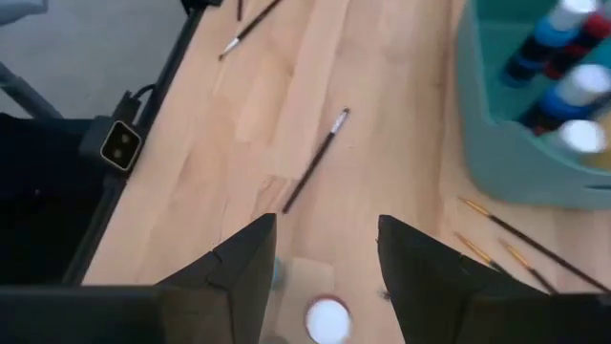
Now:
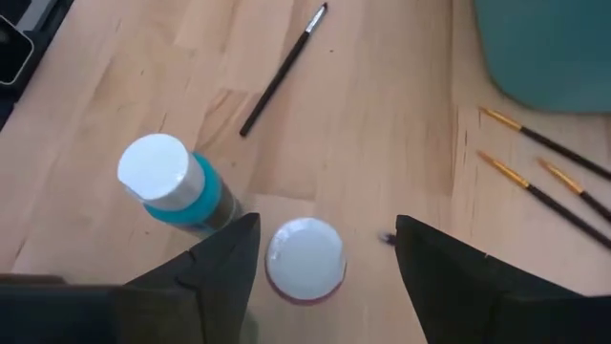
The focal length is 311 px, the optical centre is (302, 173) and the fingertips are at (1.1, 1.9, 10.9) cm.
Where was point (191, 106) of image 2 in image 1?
[247, 188]
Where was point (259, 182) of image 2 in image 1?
[295, 249]
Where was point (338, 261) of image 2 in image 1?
[347, 325]
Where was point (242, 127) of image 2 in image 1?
[284, 206]
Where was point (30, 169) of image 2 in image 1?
[137, 232]
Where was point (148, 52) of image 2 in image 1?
[216, 143]
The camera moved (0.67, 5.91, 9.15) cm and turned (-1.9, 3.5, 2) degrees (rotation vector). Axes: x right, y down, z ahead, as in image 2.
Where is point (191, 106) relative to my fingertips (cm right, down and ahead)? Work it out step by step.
Same point in image 1: (247, 188)
Lens distortion: small
Without the rotation = (247, 188) rotated by (1.9, -3.5, -2) degrees = (228, 180)
Parallax in y = 180 − 106 = 74 px
Pixels from centre = 180 − 173 = 7 px
Depth = (focal length × move down − pixels from centre × move ahead) / parallax = (311 × 5.91 − 7 × 9.15) / 74 = (1838.01 − 64.05) / 74 = 1773.96 / 74 = 24.0 cm
Right of the camera = (x − centre x) × depth / focal length = (191 − 302) × 24.0 / 311 = -8.6 cm
Down from the camera = (y − centre y) × depth / focal length = (106 − 173) × 24.0 / 311 = -5.2 cm
From the fingertips = (right, down, depth) − fingertips = (-8.6, -5.2, 24.0) − (1.1, 1.9, 10.9) = (-9.7, -7.1, 13.1) cm
Would the fingertips close on that exact spot? no
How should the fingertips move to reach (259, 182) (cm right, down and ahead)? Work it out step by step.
Same point in image 1: (295, 249)
Lens distortion: small
Without the rotation = (295, 249) rotated by (1.9, -3.5, -2) degrees = (279, 239)
Parallax in y = 239 − 182 = 57 px
Pixels from centre = 239 − 173 = 66 px
Depth = (focal length × move down − pixels from centre × move ahead) / parallax = (311 × 5.91 − 66 × 9.15) / 57 = (1838.01 − 603.9) / 57 = 1234.11 / 57 = 21.7 cm
Right of the camera = (x − centre x) × depth / focal length = (259 − 302) × 21.7 / 311 = -3.0 cm
Down from the camera = (y − centre y) × depth / focal length = (182 − 173) × 21.7 / 311 = 0.6 cm
From the fingertips = (right, down, depth) − fingertips = (-3.0, 0.6, 21.7) − (1.1, 1.9, 10.9) = (-4.1, -1.3, 10.8) cm
Would the fingertips close on that exact spot? no
